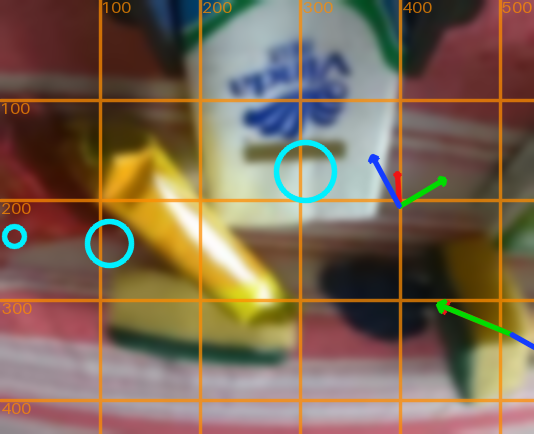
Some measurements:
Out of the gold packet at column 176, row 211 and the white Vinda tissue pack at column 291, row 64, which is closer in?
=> the white Vinda tissue pack
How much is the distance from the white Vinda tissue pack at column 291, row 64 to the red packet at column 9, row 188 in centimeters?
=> 9.2 cm
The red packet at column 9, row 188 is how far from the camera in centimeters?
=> 13.0 cm
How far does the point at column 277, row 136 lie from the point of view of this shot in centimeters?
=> 11.5 cm
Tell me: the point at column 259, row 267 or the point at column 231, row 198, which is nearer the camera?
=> the point at column 231, row 198
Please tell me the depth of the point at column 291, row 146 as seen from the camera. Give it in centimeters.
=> 11.8 cm
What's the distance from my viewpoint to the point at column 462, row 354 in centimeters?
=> 15.5 cm
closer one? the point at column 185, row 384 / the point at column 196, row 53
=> the point at column 196, row 53
